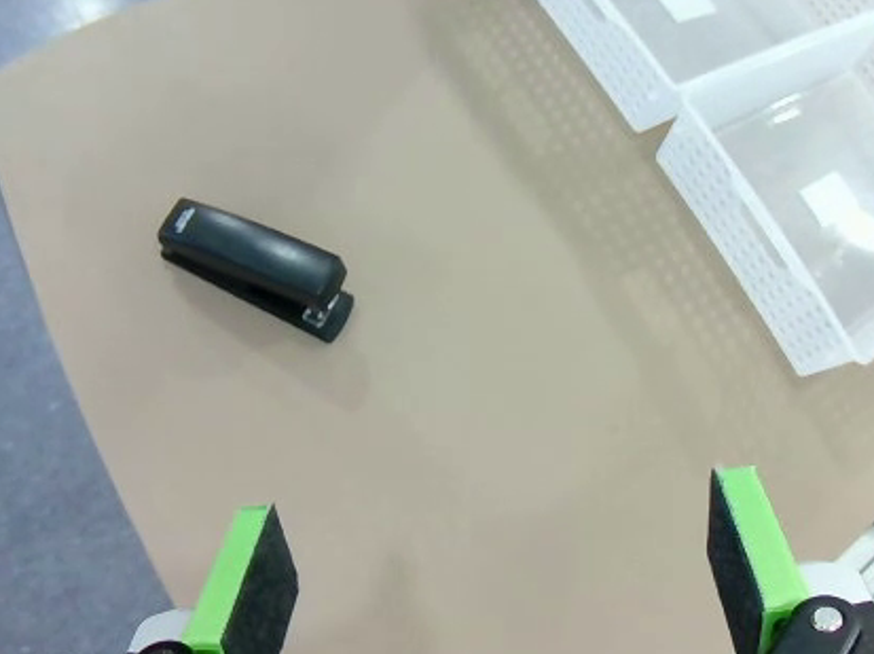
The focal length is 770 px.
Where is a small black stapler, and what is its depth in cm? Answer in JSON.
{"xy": [293, 278], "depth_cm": 40.4}
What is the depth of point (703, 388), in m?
0.49
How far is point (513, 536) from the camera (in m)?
0.43
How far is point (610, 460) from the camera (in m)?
0.46
